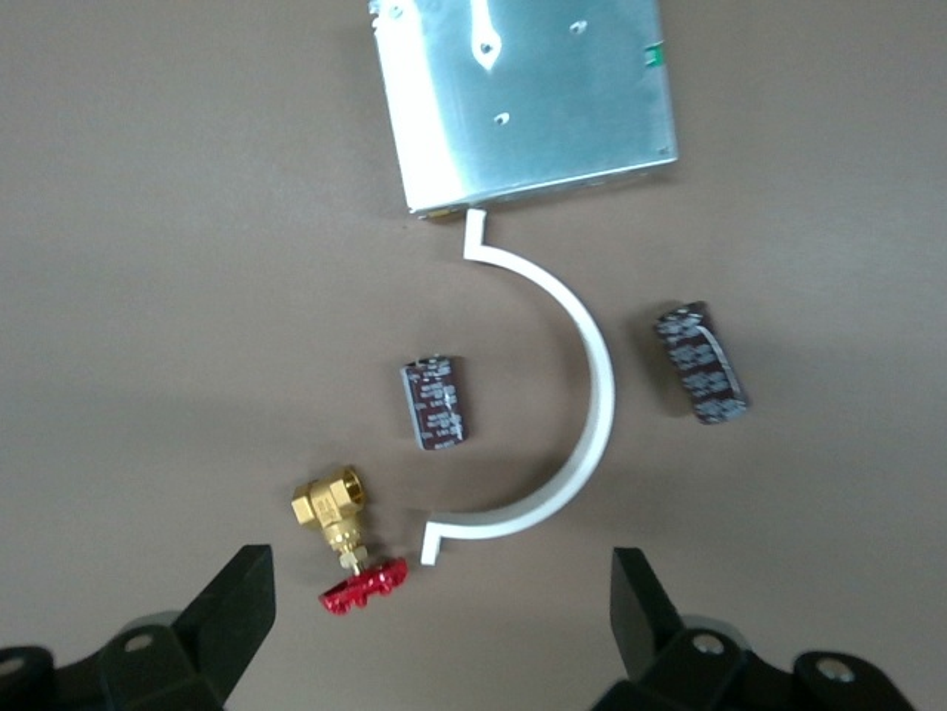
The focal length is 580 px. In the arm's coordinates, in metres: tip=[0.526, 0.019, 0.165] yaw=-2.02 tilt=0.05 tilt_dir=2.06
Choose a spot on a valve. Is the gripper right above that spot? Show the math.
Valve: pixel (344, 538)
Where the gripper would land: (467, 440)
Error right in the picture ≈ -0.070 m
Error up in the picture ≈ -0.055 m
Picture right, in the arm's axes = (cos(yaw), sin(yaw)) = (cos(-2.02), sin(-2.02)) = (-0.434, -0.901)
Picture up, in the arm's axes = (-sin(yaw), cos(yaw)) = (0.901, -0.434)
Move = error right × picture right + error up × picture up = -0.070 × (-0.434, -0.901) + (-0.055) × (0.901, -0.434) = (-0.019, 0.087) m
Goal = tip + move = (0.526, 0.019) + (-0.019, 0.087) = (0.507, 0.106) m
Length of the move = √((-0.019)² + 0.087²) = 0.089 m
Lined up (within 0.02 m)? 0.089 ≥ 0.02, so no
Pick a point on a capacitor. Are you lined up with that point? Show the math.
Capacitor: pixel (438, 405)
Where the gripper would land: (467, 440)
Error right in the picture ≈ -0.014 m
Error up in the picture ≈ 0.021 m
Picture right, in the arm's axes = (cos(yaw), sin(yaw)) = (cos(-2.02), sin(-2.02)) = (-0.434, -0.901)
Picture up, in the arm's axes = (-sin(yaw), cos(yaw)) = (0.901, -0.434)
Move = error right × picture right + error up × picture up = -0.014 × (-0.434, -0.901) + 0.021 × (0.901, -0.434) = (0.025, 0.003) m
Goal = tip + move = (0.526, 0.019) + (0.025, 0.003) = (0.551, 0.022) m
Length of the move = √(0.025² + 0.003²) = 0.025 m
Lined up (within 0.02 m)? 0.025 ≥ 0.02, so no
